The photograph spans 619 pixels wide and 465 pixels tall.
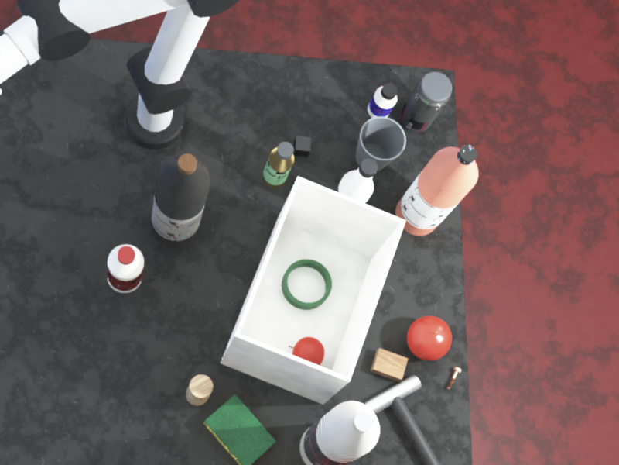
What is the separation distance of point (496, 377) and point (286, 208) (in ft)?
4.01

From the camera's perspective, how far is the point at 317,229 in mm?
2021

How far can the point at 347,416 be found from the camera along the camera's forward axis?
168.1 cm

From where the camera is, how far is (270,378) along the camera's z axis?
75.68 inches

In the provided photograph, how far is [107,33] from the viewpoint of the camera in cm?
295.6

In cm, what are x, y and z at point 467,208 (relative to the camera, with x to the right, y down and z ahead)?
(43.5, -6.7, 299.0)

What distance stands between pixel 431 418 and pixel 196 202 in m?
0.60

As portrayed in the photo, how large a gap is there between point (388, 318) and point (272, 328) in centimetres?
22.0

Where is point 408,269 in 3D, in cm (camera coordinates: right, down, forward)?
(18.8, 7.0, 207.4)

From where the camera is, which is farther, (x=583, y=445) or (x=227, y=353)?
(x=583, y=445)

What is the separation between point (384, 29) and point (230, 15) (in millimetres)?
444

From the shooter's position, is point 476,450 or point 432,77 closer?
point 432,77

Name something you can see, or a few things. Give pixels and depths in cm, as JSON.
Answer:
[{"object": "bottle", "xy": [383, 101], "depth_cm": 209.5}]

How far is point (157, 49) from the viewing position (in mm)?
1783

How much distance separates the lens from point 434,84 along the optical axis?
204.0 centimetres

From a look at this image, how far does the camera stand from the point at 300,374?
1.82 metres

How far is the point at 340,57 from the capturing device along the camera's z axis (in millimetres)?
3064

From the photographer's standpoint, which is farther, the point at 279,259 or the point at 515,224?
the point at 515,224
